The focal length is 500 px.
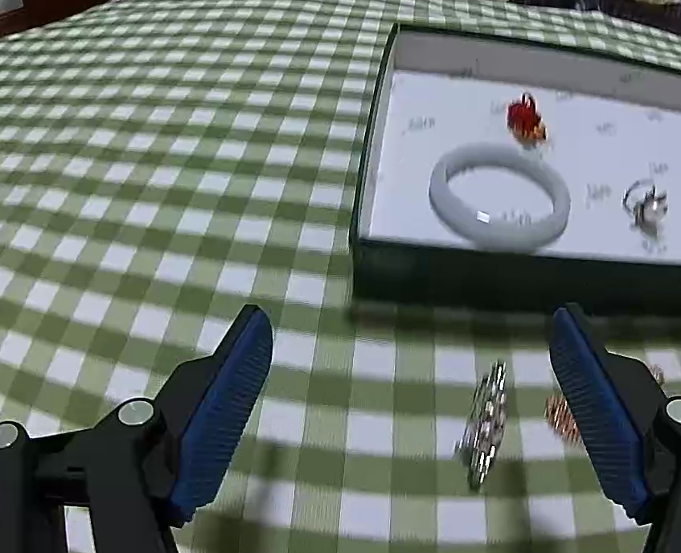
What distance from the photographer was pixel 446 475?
14.8 centimetres

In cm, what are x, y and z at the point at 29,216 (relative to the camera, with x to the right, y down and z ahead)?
(-16.5, -2.3, 22.3)

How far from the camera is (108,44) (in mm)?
366

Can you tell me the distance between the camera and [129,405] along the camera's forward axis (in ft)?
0.271

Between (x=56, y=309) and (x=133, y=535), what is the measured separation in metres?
0.159

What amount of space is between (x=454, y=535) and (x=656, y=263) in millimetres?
118

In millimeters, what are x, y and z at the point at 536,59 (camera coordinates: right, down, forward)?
(135, -149, 302)

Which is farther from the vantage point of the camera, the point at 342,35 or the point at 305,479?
the point at 342,35

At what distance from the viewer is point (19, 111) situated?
0.969 feet

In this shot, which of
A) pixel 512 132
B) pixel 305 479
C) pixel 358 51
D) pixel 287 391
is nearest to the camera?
pixel 305 479

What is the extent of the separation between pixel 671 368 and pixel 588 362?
113 millimetres

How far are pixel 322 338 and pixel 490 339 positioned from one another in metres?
0.063

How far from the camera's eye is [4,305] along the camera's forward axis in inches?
7.32

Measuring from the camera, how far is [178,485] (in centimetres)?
7.2

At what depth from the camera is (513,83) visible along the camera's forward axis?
12.42 inches

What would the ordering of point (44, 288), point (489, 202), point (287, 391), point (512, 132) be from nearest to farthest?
1. point (287, 391)
2. point (44, 288)
3. point (489, 202)
4. point (512, 132)

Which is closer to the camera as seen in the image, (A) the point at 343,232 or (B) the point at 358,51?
(A) the point at 343,232

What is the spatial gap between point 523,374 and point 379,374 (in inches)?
2.06

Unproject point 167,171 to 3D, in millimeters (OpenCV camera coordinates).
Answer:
(-93, -52, 249)

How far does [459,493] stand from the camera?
14.4 centimetres

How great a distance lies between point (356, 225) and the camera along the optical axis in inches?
6.73

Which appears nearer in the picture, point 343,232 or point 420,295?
point 420,295

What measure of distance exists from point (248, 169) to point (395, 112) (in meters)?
0.098
